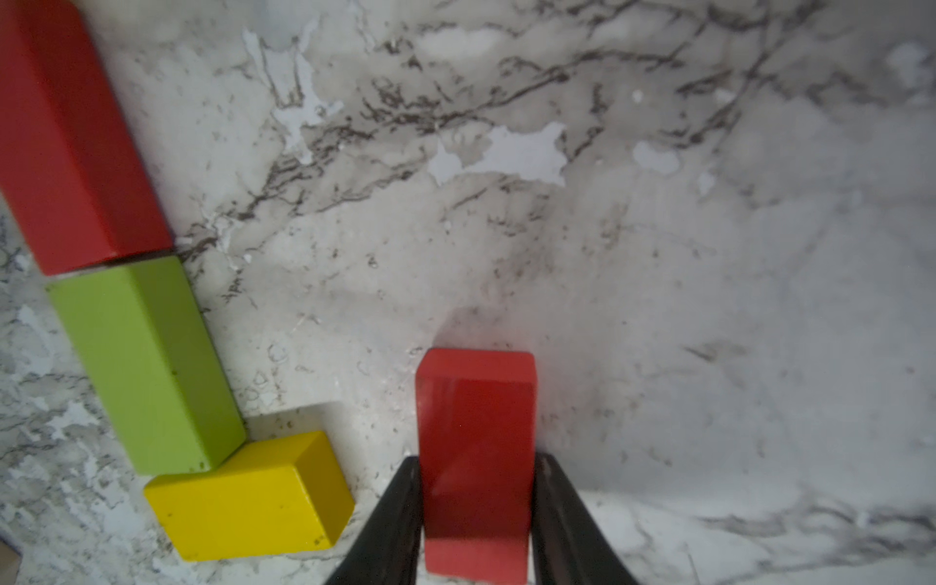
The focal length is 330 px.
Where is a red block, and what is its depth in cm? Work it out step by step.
Pixel: (476, 388)
Endpoints: (420, 464), (532, 468)
Size in pixels = √((532 - 420)² + (468 - 464)²) = 112 px
True size ≈ 2.8 cm
Distance from the camera = focal length × true size / size in pixels = 330 × 2.8 / 112 = 8.2 cm
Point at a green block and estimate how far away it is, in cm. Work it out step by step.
Pixel: (128, 309)
Endpoints: (110, 268), (190, 472)
Size in pixels = √((190 - 110)² + (472 - 268)²) = 219 px
True size ≈ 5.9 cm
Distance from the camera = focal length × true size / size in pixels = 330 × 5.9 / 219 = 8.9 cm
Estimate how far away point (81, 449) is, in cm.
12.8
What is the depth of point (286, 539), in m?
0.101
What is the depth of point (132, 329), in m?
0.089
